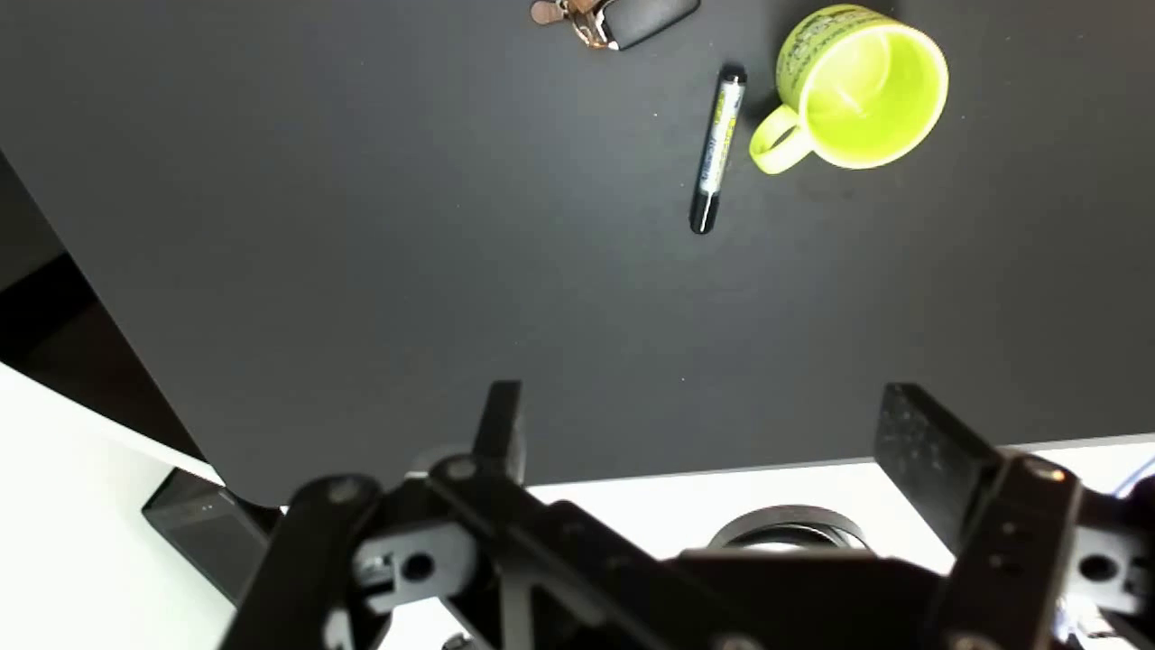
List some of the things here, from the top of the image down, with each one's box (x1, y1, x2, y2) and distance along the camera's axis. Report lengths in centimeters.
yellow-green mug: [750, 5, 948, 174], 48.6 cm
black round object: [707, 506, 869, 550], 75.2 cm

